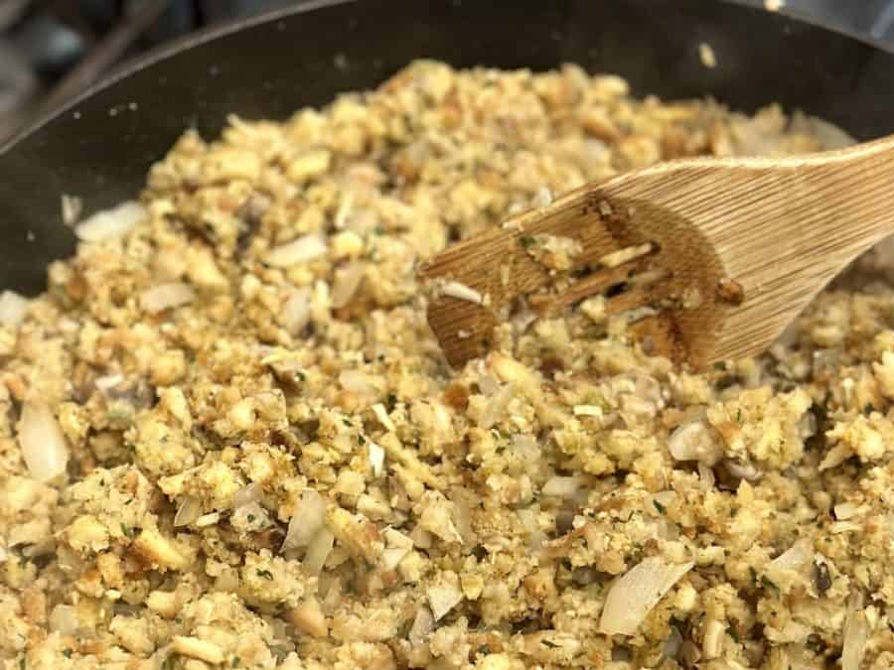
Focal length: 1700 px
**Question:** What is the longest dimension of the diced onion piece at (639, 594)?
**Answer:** About 2.1 cm.

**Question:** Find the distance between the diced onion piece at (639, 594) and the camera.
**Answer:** I'd estimate 30.8 cm.

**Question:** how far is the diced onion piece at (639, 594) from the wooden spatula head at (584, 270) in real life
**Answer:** About 7.5 cm apart.

